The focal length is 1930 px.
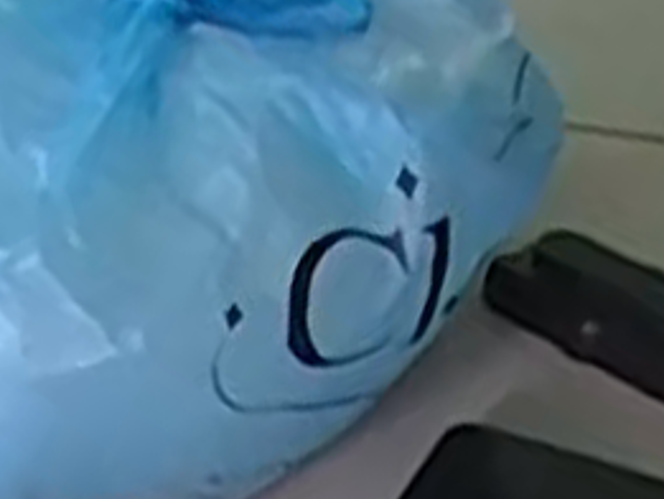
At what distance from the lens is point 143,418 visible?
59.8 cm

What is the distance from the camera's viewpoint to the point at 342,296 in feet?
1.955

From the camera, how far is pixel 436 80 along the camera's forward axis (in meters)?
0.639

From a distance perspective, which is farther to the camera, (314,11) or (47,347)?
(314,11)

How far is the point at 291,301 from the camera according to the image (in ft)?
1.942

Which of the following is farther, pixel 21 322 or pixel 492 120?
pixel 492 120

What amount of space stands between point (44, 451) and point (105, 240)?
0.074 metres

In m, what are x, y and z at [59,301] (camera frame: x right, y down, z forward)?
(-0.081, 0.016, 0.570)

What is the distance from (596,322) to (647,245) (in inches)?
8.15

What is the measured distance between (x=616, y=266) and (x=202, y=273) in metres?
0.223

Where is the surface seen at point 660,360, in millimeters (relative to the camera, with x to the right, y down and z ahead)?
(123, 41, 730)

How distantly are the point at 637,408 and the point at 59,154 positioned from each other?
0.250 m

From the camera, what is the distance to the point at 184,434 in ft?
1.998

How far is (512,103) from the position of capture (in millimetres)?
644

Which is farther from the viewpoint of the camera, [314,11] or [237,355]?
[314,11]

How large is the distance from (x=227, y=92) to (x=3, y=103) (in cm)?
7.7

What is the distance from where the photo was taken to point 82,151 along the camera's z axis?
0.609 meters

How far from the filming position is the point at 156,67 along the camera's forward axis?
647mm

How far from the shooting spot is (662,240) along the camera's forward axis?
93.9 cm

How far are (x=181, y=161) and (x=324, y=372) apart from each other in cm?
8.2

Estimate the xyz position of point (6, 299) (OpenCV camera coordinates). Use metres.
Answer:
(-0.098, 0.015, 0.577)
